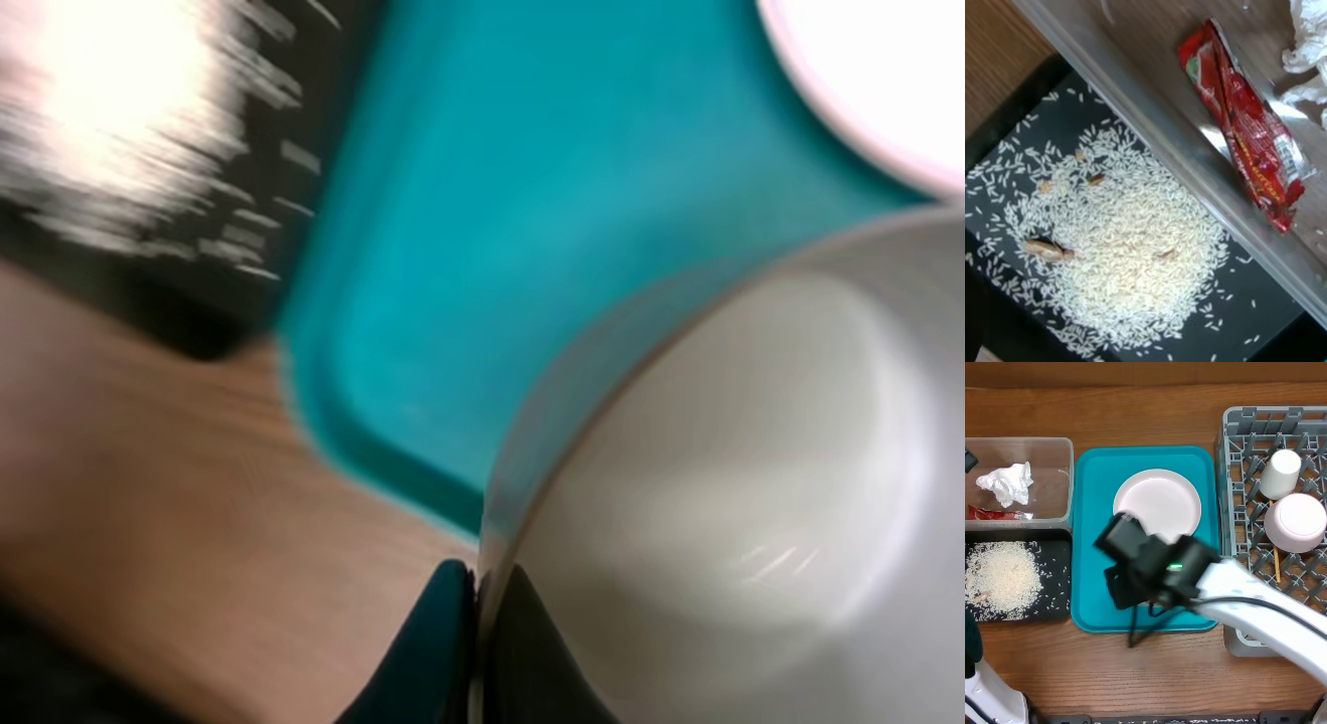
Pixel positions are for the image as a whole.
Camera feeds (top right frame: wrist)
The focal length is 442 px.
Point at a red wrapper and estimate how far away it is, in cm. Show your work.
Location: (1247, 130)
Endpoints: (1189, 36), (1294, 202)
Span in the image = √((1294 - 1189)² + (202 - 36)²) = 196 px
True span ≈ 13.4 cm
Depth = focal length · true span / span in the image = 442 · 13.4 / 196 = 30.2 cm
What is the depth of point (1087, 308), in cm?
32.9
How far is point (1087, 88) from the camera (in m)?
0.297
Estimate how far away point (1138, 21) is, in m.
0.293
